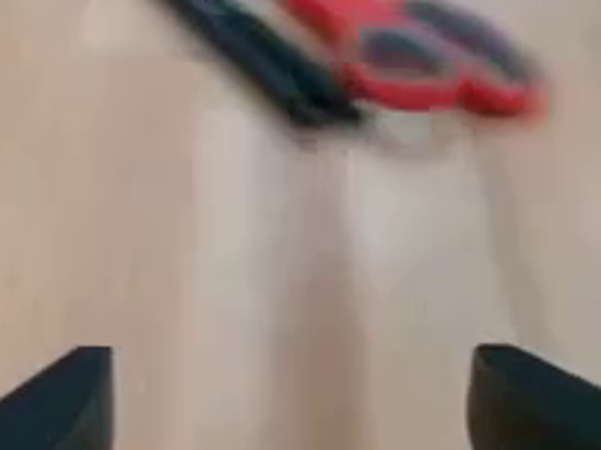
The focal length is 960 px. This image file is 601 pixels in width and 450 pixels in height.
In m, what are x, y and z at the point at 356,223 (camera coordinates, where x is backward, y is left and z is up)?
(-0.271, -0.015, 0.000)

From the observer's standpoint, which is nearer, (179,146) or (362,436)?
(362,436)

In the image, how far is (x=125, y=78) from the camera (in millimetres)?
308

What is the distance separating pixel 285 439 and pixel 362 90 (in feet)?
0.440

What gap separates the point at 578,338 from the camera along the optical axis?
0.251 m

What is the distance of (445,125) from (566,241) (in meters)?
0.057

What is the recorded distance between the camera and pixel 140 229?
0.844 ft

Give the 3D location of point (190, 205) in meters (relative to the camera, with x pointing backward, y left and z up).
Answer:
(-0.266, 0.031, 0.005)

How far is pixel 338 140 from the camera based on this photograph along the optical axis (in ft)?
0.979

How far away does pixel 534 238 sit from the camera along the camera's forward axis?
0.278m

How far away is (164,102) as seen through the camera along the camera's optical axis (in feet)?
0.988

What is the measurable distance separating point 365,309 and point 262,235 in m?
0.036

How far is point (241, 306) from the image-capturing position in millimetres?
242

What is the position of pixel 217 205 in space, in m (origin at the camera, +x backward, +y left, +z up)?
(-0.268, 0.024, 0.005)

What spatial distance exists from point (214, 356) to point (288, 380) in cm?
1.8

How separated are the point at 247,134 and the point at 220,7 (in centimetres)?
6.5

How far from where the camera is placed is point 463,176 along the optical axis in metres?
0.294

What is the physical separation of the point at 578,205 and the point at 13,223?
0.163 m

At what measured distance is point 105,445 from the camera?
0.321 ft
